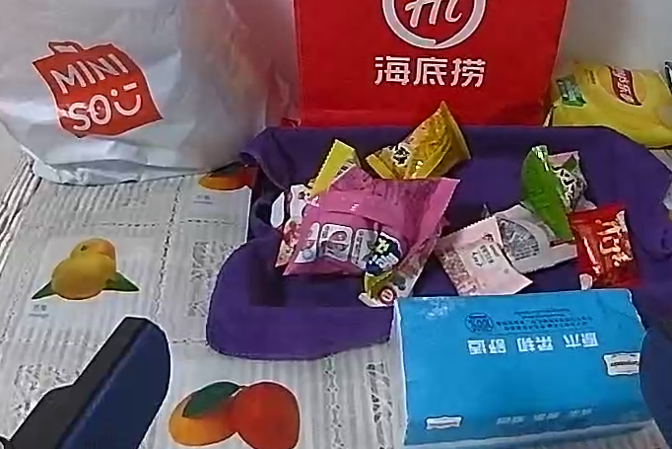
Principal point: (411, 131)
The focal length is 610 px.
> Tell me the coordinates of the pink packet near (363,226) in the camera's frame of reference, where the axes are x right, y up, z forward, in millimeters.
[-27, -45, 396]
